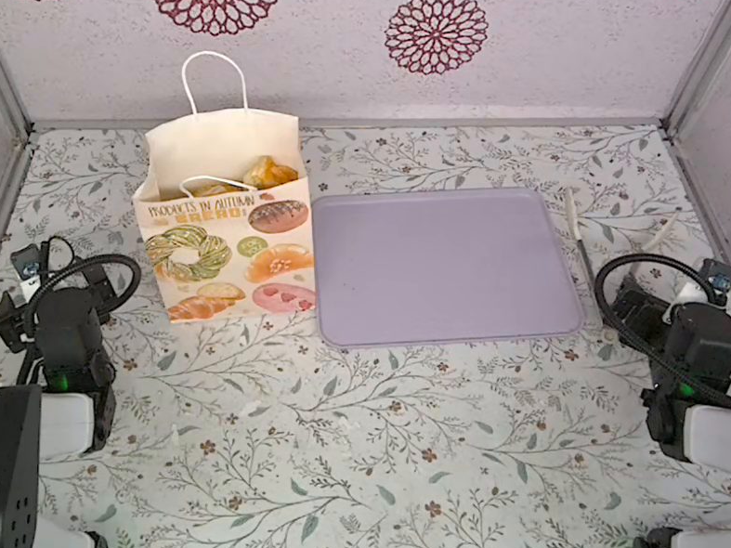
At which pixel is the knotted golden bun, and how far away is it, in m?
(265, 174), 0.900 m
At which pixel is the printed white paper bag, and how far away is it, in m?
(226, 215), 0.830 m
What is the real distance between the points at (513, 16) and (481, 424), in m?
0.639
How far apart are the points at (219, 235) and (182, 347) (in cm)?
20.9
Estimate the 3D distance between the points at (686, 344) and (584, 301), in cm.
28.2
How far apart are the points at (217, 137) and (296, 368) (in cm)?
33.1
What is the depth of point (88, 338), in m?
0.728
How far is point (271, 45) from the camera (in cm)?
115.6
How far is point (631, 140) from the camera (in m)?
1.222
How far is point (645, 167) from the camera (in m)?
1.175
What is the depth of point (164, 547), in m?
0.806
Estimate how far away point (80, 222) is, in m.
1.105
